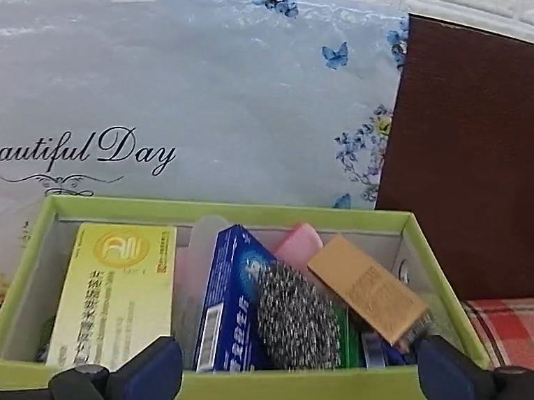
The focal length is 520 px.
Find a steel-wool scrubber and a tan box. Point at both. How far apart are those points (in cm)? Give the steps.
Steel-wool scrubber: pixel (297, 316), depth ≈ 28.4 cm
Tan box: pixel (371, 291), depth ≈ 30.7 cm
Gap in the image plane ≈ 4.5 cm
Depth gap = 30.7 - 28.4 = 2.3 cm
Distance = sqrt(gap in the image plane^2 + depth gap^2) = sqrt(4.5^2 + 2.3^2) = 5.1 cm
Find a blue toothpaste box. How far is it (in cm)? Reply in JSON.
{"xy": [231, 305], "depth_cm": 28.8}
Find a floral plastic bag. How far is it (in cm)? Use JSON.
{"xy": [98, 96], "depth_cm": 32.6}
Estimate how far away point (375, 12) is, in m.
0.335
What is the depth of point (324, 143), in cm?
37.2
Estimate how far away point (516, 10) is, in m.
0.368
